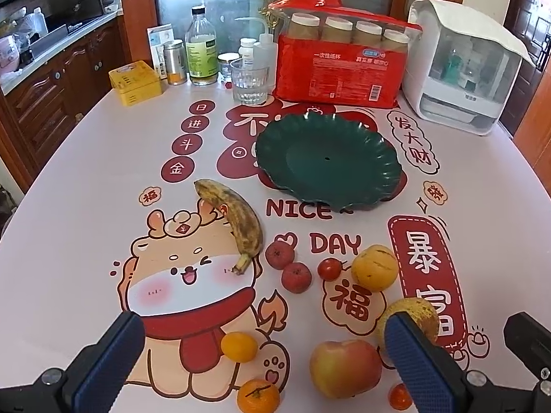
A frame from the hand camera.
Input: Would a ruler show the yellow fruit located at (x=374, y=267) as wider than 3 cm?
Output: yes
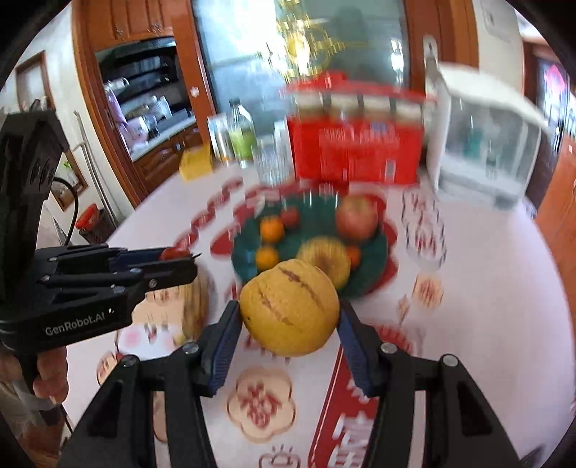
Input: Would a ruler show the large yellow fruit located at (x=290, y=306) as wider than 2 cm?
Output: yes
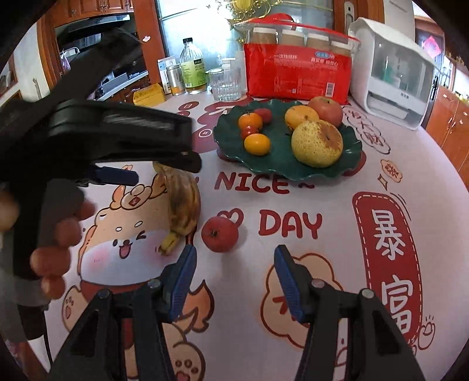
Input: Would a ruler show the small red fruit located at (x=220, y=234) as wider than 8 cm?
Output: no
